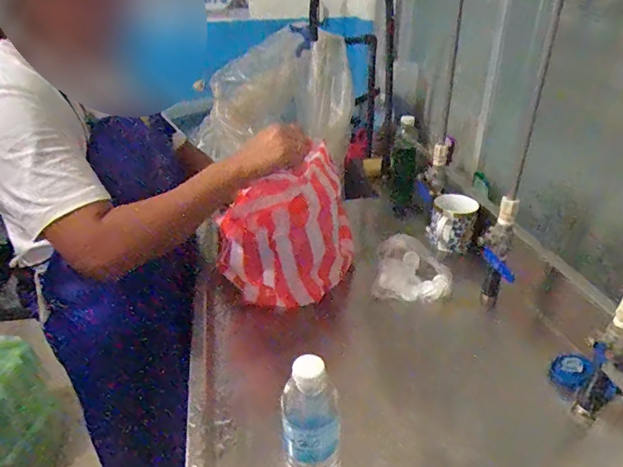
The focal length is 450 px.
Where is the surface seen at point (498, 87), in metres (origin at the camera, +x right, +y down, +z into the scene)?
(0.416, -0.325, 0.999)

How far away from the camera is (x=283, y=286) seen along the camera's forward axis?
32.22 inches

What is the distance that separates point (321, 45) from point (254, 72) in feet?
0.62

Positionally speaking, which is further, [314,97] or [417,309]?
[314,97]

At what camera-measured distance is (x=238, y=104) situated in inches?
49.24

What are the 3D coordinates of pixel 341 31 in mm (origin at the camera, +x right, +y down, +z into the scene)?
(105, -704, 1563)

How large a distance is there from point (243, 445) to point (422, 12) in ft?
4.79

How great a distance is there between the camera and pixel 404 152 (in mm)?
1141

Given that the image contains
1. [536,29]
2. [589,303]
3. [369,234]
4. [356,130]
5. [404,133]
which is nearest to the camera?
[589,303]

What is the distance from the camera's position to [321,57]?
1.16 meters

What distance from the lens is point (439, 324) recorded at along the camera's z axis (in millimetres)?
811

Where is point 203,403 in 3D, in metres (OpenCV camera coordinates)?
(-0.154, 0.243, 0.641)

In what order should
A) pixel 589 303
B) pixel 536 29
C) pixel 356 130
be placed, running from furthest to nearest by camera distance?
pixel 356 130
pixel 536 29
pixel 589 303

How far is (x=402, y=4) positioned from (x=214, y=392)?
1.36 metres

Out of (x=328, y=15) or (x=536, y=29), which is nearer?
(x=536, y=29)

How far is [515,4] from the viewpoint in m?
0.90

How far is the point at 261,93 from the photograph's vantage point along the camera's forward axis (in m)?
1.23

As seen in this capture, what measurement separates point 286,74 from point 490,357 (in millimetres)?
852

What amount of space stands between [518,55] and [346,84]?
1.335 ft

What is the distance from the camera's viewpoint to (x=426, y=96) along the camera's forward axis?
4.526 feet

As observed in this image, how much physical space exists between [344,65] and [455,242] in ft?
1.81

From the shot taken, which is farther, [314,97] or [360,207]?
[360,207]

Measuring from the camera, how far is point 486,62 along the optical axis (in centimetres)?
99.9
